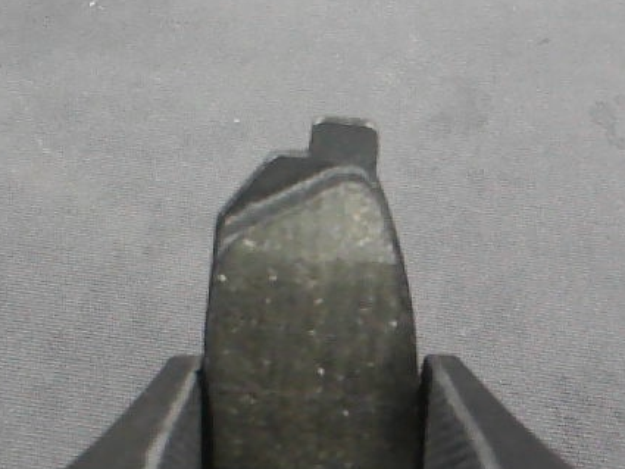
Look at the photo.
### Give me the difference in range between point 177,238 and point 278,262, the first being farther. Report lengths in inches. A rough figure will do. Number only.
15

### Does the gap between the lens and point 580,406 exceed 30 in? Reply YES or NO.
NO

### How far does point 84,53 lie from the point of view of this shot in inches? A rough figure will do. Number only.
23

### please estimate depth for point 465,419
Report lengths in inches. A rough figure will do. Number only.
4

